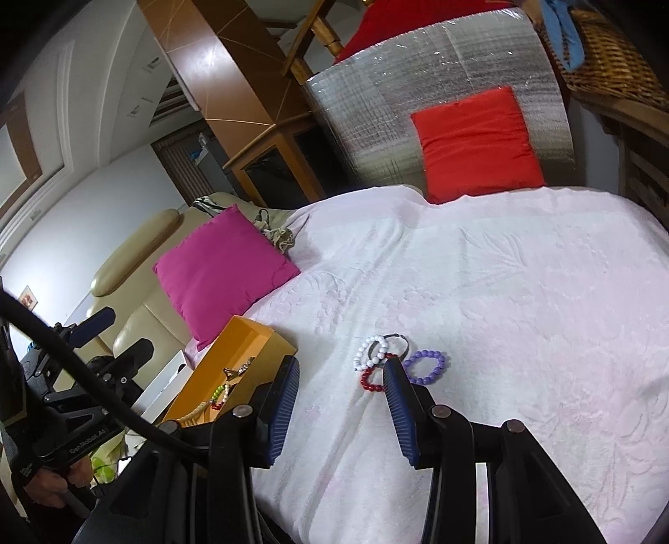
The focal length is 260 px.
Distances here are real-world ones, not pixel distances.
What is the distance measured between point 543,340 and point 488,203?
0.424m

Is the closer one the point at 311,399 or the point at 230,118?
the point at 311,399

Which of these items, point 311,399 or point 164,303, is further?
point 164,303

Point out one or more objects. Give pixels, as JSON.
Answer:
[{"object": "thin metal bangle", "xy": [399, 340]}, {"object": "white bead bracelet", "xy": [372, 351]}, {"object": "orange tray", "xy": [267, 338]}]

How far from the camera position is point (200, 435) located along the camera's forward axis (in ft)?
0.209

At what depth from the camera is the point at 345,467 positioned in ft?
0.851

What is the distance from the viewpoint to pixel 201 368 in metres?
0.508

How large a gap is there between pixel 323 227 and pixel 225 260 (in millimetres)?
316

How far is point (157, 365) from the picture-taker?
67.9 centimetres

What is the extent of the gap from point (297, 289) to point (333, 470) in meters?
0.477

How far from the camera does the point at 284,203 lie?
1.182 metres

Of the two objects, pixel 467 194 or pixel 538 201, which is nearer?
pixel 538 201

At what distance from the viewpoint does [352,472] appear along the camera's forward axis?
0.820 feet

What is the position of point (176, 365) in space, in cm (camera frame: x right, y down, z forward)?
(-51.4, 22.4, 67.6)

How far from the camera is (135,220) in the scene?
3156 mm

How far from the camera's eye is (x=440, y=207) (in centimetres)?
64.3

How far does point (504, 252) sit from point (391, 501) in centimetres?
42.2

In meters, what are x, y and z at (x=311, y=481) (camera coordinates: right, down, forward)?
(-0.035, 0.237, 0.264)
